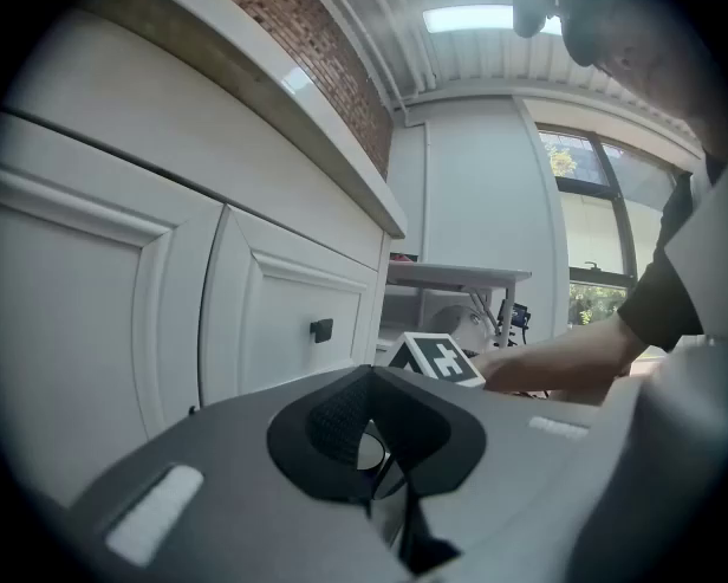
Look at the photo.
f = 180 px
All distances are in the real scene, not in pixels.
The vector from the point at x=394, y=167 to the point at x=313, y=271 has a length of sixty-two inches.
The point at x=364, y=202 sits ten inches from the camera.
The point at x=416, y=289 is at a depth of forty-five inches.
The camera depth at the point at x=317, y=127 is five inches.
The estimated distance from the point at x=317, y=127 to the point at x=411, y=273 is twenty-five inches.
Taking depth into account, the point at x=364, y=202 and the point at x=416, y=289 are thirty-eight inches apart.
Looking through the camera, the point at x=313, y=271 is about eight inches away.
The camera is separated from the point at x=473, y=150 by forty-one inches.
